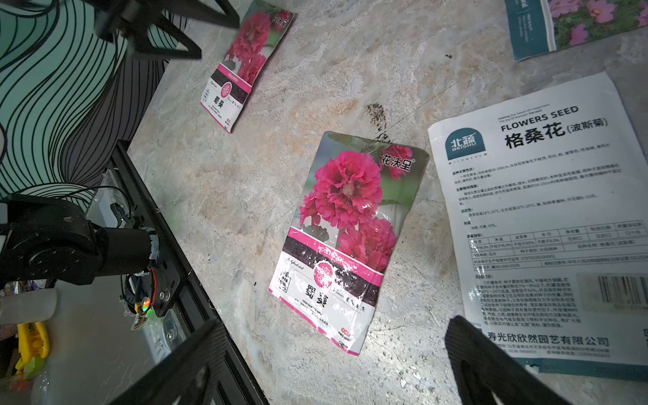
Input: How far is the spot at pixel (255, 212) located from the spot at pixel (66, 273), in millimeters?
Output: Around 231 millimeters, point to point.
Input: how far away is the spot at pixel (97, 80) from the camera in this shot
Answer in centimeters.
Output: Approximately 43.9 centimeters.
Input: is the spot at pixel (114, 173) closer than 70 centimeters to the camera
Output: Yes
